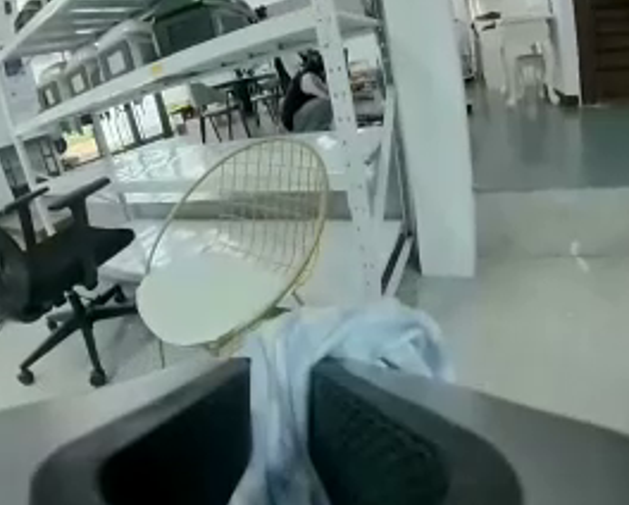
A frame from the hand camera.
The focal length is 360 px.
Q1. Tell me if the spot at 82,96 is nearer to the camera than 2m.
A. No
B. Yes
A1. B

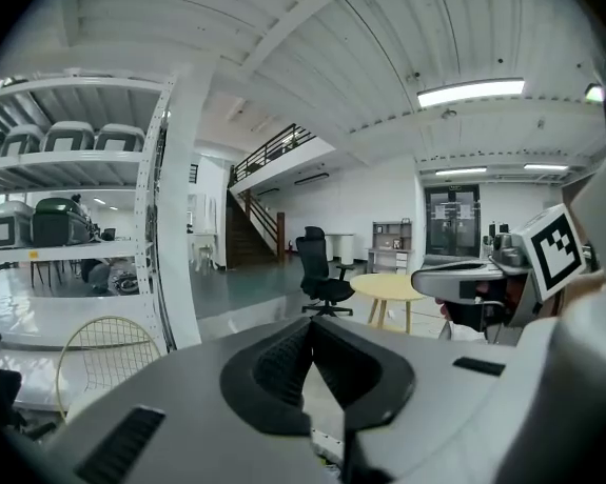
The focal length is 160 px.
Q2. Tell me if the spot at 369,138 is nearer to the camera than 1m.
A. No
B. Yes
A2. A

